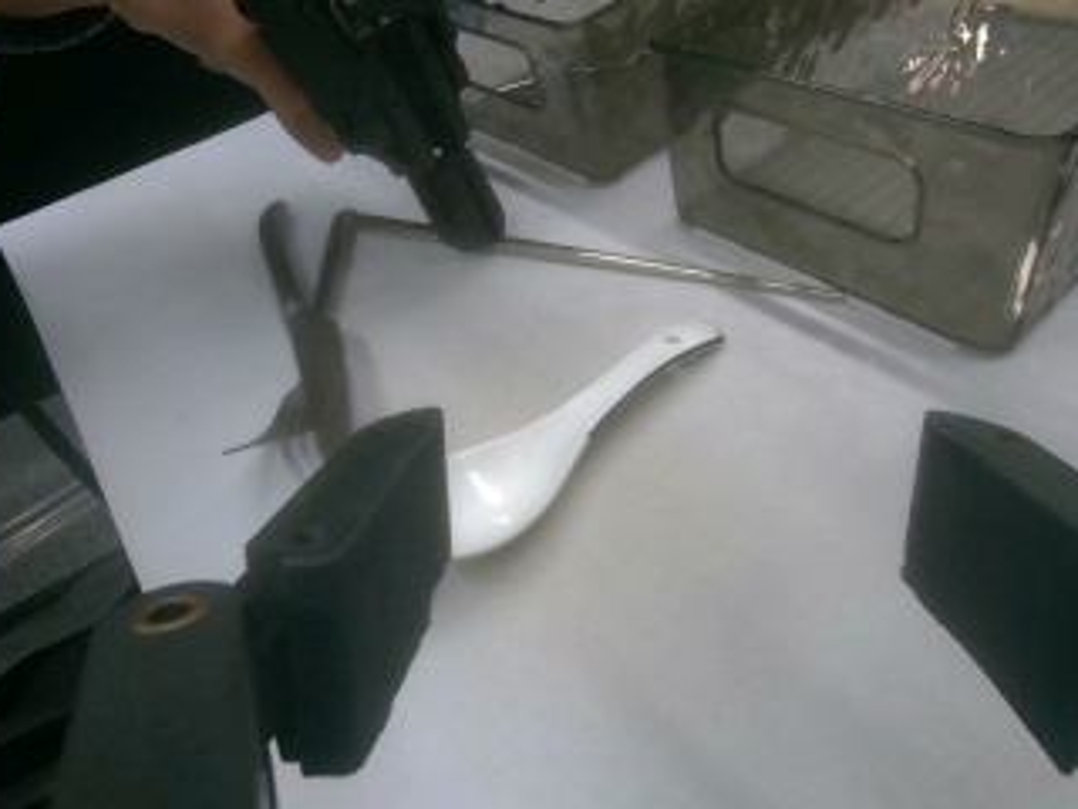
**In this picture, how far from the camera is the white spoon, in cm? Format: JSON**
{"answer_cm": 22.2}

